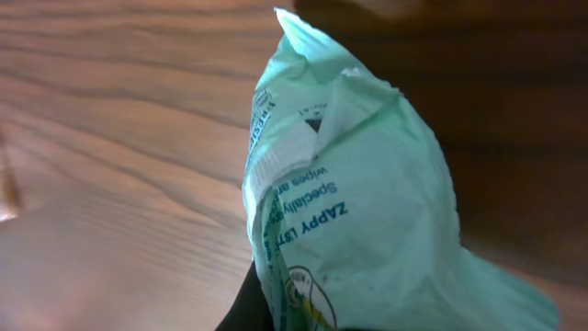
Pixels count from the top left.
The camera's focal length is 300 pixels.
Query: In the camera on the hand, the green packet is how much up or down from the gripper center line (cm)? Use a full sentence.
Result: In the end effector frame, the vertical misalignment between the approach axis and the green packet is 2.8 centimeters up.
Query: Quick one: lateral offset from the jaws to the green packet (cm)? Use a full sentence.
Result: Lining my fingers up with the green packet takes a sideways move of 1.5 centimeters right.
